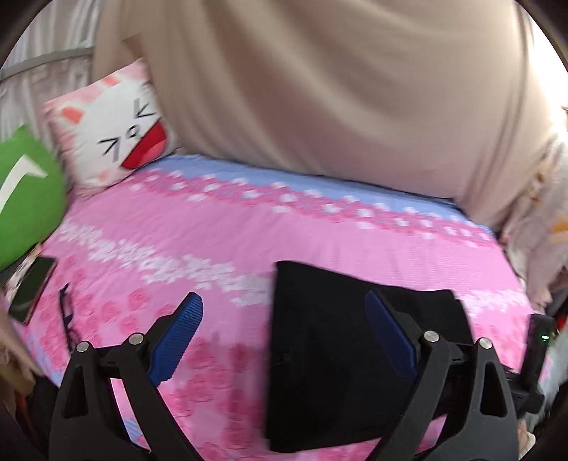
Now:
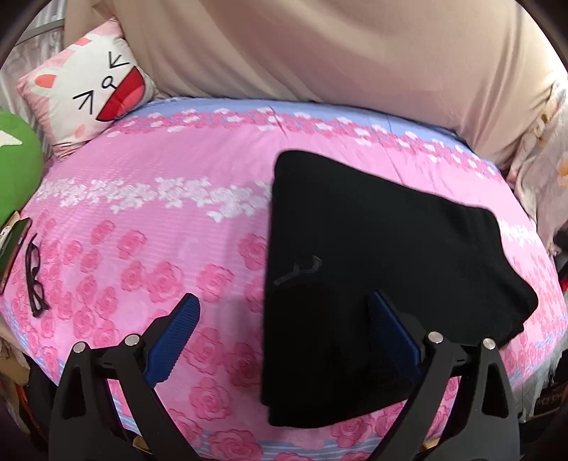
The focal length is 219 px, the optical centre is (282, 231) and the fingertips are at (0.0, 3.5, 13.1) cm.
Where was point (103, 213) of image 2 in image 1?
[136, 281]
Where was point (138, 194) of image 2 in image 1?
[169, 269]
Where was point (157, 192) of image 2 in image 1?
[187, 271]
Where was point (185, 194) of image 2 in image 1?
[213, 278]
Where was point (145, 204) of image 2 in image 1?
[177, 281]
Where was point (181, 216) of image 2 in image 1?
[209, 298]
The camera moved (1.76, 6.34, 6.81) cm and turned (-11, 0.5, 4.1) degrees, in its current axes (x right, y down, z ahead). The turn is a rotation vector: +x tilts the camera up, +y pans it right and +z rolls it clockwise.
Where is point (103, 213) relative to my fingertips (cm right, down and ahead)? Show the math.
Same point in image 1: (136, 281)
Lens distortion: too large to triangulate
Depth ≈ 22.5 cm
Right of the camera ≈ -24.4 cm
Down from the camera ≈ -2.4 cm
From the fingertips = (right, down, depth) − fingertips = (-24.4, -2.4, 22.5) − (0.0, 3.5, 13.1) = (-24.4, -5.9, 9.4) cm
If I closed now, would that point be between the fingertips? no
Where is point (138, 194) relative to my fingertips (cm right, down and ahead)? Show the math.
Same point in image 1: (169, 269)
Lens distortion: too large to triangulate
Depth ≈ 25.3 cm
Right of the camera ≈ -19.9 cm
Down from the camera ≈ -5.1 cm
From the fingertips = (right, down, depth) − fingertips = (-19.9, -5.1, 25.3) − (0.0, 3.5, 13.1) = (-19.9, -8.6, 12.2) cm
If I closed now, would that point be between the fingertips? no
